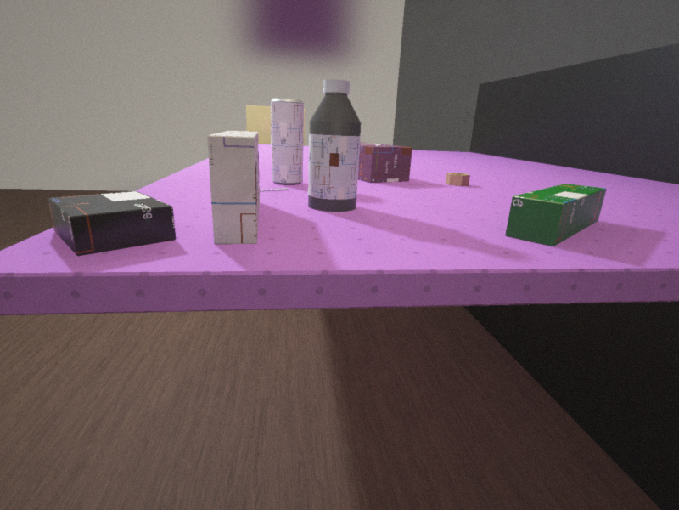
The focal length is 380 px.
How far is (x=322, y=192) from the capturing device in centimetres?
45.2

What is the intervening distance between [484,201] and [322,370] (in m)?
1.05

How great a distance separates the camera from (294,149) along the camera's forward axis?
24.43 inches

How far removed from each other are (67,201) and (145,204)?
6.2 cm

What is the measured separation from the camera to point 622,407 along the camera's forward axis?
1.06 meters

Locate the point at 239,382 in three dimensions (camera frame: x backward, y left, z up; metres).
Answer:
(-1.354, 0.353, -0.449)

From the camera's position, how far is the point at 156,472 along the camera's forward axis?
0.99m

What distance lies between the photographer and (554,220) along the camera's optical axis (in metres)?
0.35

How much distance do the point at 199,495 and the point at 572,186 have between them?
103.3 cm

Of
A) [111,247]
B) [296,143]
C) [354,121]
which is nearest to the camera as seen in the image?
[111,247]

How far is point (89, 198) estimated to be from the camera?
0.33 metres

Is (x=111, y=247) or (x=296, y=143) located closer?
(x=111, y=247)

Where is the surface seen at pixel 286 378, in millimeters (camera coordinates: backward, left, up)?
(-1383, 192, -447)

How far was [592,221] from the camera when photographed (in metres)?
0.45

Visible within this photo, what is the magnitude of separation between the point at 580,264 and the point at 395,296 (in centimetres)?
15.7

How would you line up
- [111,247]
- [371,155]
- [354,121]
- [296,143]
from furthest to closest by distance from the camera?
[371,155]
[296,143]
[354,121]
[111,247]

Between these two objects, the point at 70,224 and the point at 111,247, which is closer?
the point at 70,224

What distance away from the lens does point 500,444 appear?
1.13m

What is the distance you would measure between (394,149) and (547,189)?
1.123ft

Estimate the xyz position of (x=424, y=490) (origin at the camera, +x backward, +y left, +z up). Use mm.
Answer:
(-977, -218, -602)

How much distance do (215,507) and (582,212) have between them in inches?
39.01

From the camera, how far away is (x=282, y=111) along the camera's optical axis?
599mm
